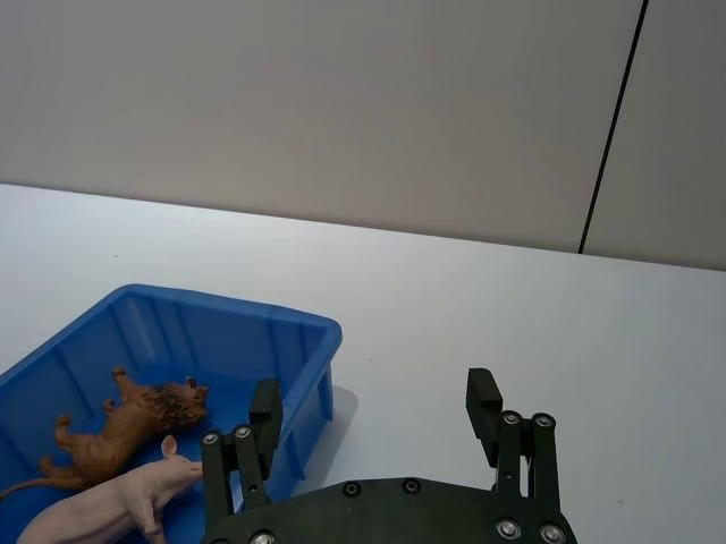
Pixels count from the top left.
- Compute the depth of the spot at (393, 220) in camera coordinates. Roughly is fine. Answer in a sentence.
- The distance from the camera to the spot at (393, 220) comes out to 0.55 metres.
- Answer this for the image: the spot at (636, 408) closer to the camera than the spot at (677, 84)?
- yes
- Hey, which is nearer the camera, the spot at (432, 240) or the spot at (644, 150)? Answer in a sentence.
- In the comparison between the spot at (432, 240) and the spot at (644, 150), the closer to the camera is the spot at (644, 150).
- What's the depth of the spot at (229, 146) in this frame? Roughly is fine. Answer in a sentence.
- Seen from the camera, the spot at (229, 146) lies at a depth of 0.56 metres.
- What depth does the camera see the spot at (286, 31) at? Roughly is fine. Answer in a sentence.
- As far as I can tell, the spot at (286, 31) is 0.46 metres from the camera.
